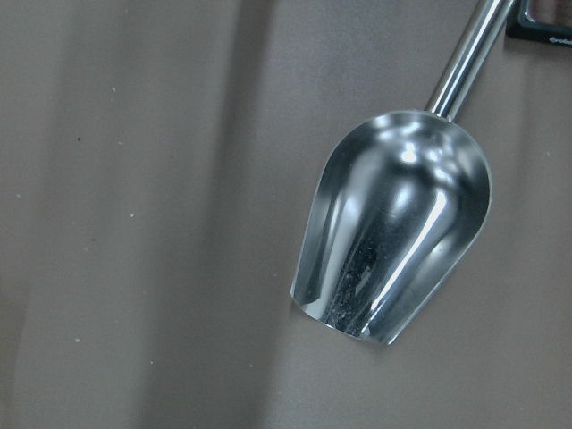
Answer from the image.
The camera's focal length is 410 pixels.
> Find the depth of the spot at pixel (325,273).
Approx. 262mm.
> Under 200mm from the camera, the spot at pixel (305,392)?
Nope.
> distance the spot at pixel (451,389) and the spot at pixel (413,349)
Approx. 36mm.
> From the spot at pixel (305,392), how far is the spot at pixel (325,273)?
Approx. 86mm.
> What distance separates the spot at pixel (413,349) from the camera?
Approx. 276mm.
